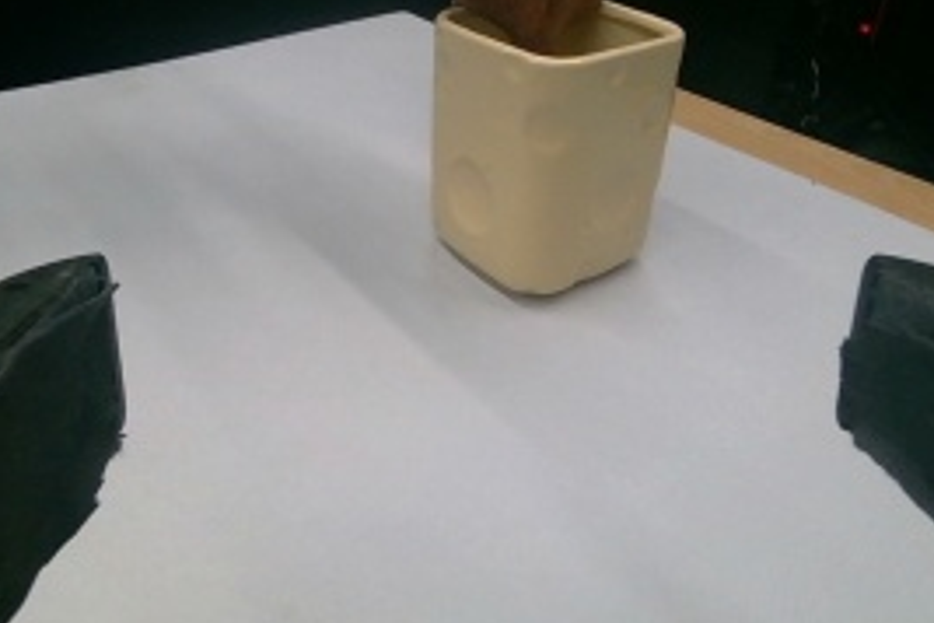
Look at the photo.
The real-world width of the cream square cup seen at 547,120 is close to 10 centimeters.
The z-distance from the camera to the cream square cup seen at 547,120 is 28 centimeters.
